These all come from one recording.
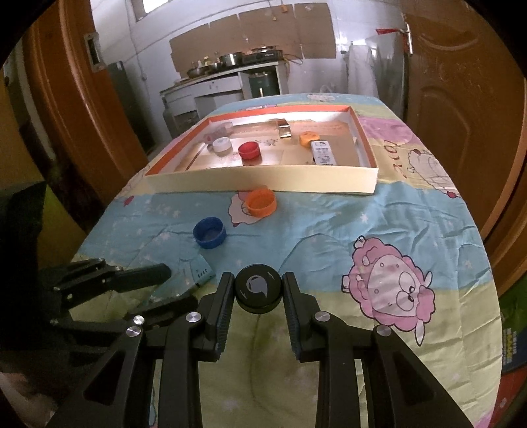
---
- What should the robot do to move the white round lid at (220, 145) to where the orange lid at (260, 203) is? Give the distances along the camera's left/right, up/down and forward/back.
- right 63 millimeters, down 105 millimeters, back 100 millimeters
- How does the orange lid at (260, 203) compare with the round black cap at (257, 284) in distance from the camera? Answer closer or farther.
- farther
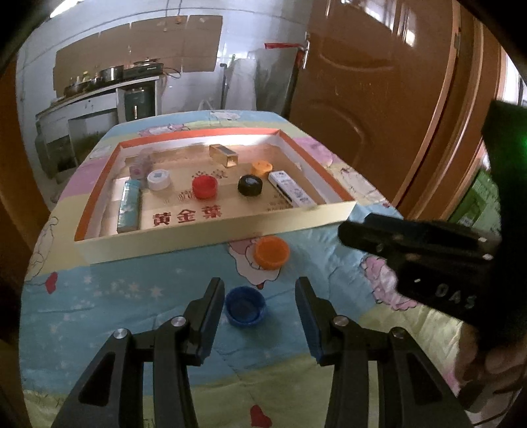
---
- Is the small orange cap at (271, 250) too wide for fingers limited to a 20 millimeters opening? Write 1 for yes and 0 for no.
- 1
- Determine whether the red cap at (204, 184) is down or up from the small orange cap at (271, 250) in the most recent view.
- up
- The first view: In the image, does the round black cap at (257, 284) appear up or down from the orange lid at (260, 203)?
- down
